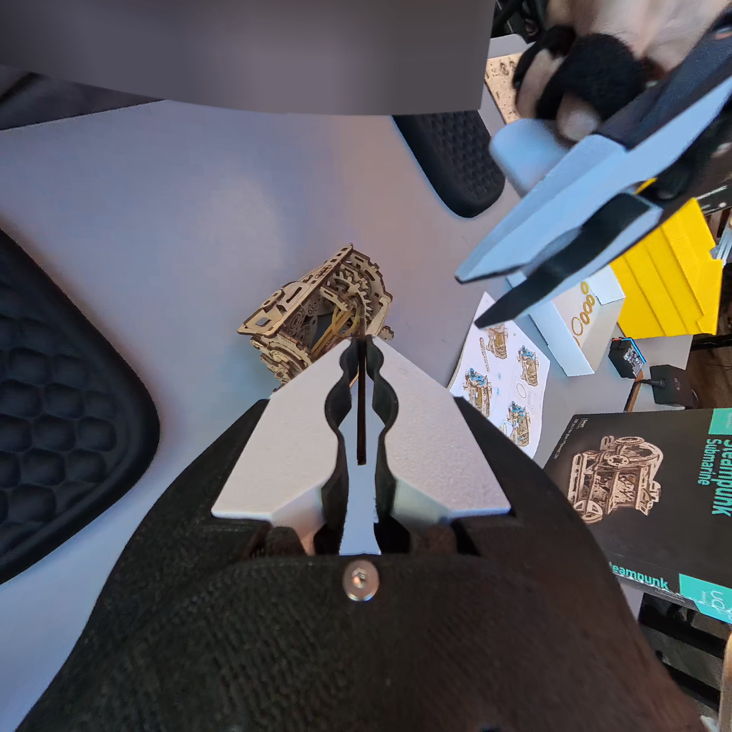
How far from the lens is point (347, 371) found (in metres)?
0.119

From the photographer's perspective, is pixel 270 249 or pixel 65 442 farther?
pixel 270 249

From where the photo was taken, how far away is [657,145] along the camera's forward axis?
0.347 feet

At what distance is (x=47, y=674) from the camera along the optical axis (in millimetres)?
148

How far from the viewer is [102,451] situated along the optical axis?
15.7 cm

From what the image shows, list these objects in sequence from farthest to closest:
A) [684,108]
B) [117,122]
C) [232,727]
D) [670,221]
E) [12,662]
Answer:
[670,221] > [117,122] > [12,662] > [684,108] > [232,727]

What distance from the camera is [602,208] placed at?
6.18 inches

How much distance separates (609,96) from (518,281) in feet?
0.913

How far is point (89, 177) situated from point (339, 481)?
24.3 centimetres

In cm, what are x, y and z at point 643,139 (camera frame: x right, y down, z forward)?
(9.1, -7.4, 10.0)

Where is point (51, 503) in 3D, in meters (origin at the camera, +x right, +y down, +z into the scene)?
(-0.149, 0.065, 0.146)

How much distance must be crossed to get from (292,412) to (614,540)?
30.6 cm

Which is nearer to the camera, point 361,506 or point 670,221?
point 361,506

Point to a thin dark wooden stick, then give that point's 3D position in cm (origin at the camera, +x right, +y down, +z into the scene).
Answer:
(361, 416), at (-0.2, 2.1, 12.7)

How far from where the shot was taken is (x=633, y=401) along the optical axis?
1.675ft

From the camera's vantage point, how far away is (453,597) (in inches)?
1.90

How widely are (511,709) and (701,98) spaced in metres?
0.167

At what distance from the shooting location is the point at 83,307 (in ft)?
0.578
